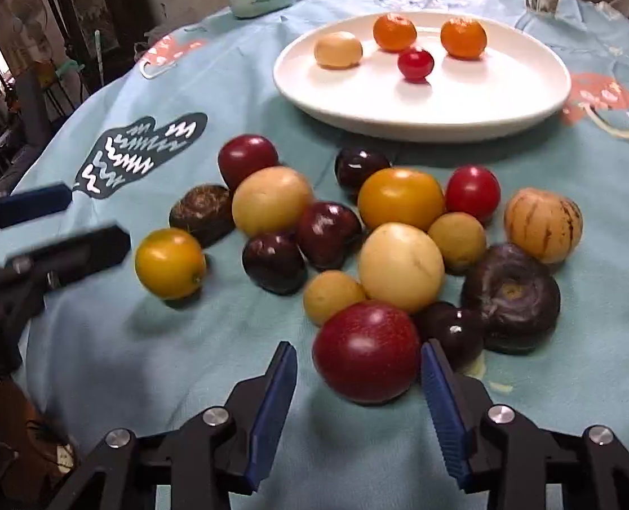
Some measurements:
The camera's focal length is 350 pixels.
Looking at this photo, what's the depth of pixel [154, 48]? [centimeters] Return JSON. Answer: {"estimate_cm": 47.1}
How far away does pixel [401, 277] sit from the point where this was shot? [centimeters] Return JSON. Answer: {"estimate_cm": 13.1}
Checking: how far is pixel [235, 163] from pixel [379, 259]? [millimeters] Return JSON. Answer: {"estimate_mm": 113}
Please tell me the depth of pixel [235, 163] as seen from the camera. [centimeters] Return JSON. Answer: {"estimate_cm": 20.2}
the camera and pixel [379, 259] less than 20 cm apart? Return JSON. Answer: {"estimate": true}
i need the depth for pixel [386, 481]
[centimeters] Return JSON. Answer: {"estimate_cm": 10.6}
